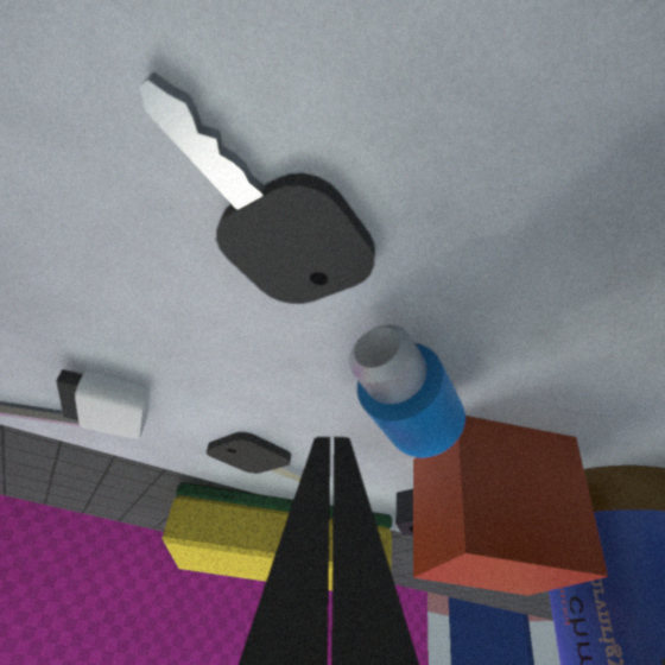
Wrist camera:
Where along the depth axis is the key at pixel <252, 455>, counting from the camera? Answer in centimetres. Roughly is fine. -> 18 centimetres
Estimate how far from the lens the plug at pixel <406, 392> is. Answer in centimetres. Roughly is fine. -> 10 centimetres
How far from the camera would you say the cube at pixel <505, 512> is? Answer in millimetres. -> 128 millimetres
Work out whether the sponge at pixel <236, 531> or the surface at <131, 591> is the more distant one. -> the surface at <131, 591>
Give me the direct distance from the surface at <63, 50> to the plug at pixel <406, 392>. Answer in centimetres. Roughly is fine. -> 8 centimetres
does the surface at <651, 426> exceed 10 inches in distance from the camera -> no
